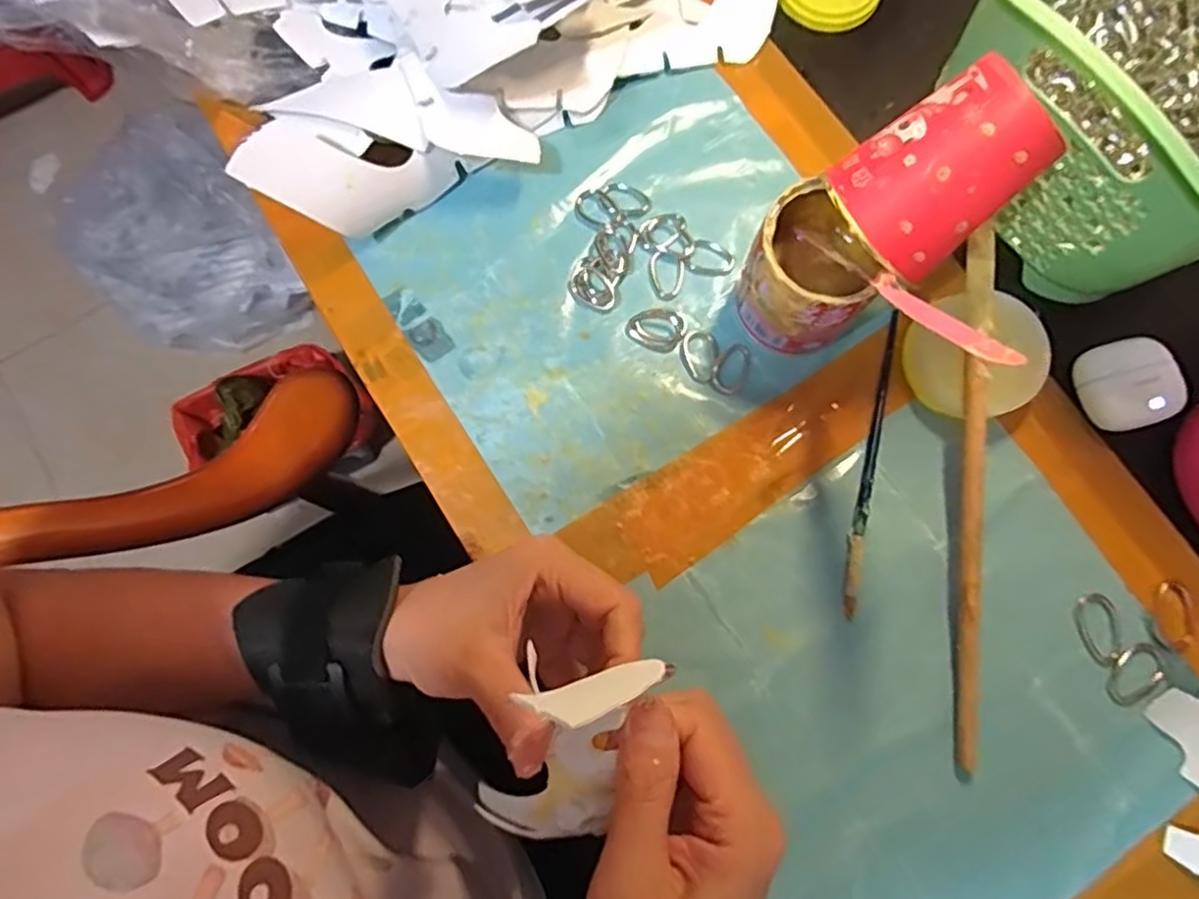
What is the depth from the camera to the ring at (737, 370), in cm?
37.3
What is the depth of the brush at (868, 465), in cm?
36.0
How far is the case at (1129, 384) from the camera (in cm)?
35.7
